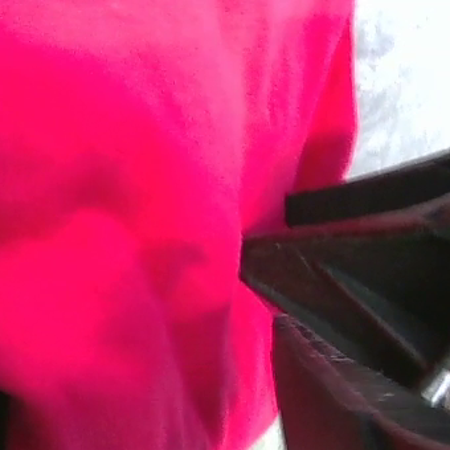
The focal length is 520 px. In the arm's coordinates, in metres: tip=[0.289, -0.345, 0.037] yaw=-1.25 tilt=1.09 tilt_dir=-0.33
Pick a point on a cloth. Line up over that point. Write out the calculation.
Cloth: at (28, 143)
Going straight down, the gripper lands at: (160, 324)
Gap right in the image ≈ -0.040 m
Gap up in the image ≈ 0.047 m
Image right, in the arm's axes = (cos(yaw), sin(yaw)) = (cos(-1.25), sin(-1.25)) = (0.315, -0.949)
Image up, in the arm's axes = (-sin(yaw), cos(yaw)) = (0.949, 0.315)
Move = gap right * image right + gap up * image up = -0.040 * (0.315, -0.949) + 0.047 * (0.949, 0.315) = (0.032, 0.053) m
Goal = tip + move = (0.289, -0.345) + (0.032, 0.053) = (0.321, -0.292) m
Length of the move = sqrt(0.032^2 + 0.053^2) = 0.062 m
Lined up already (within 0.02 m)? 0.062 >= 0.02, so no
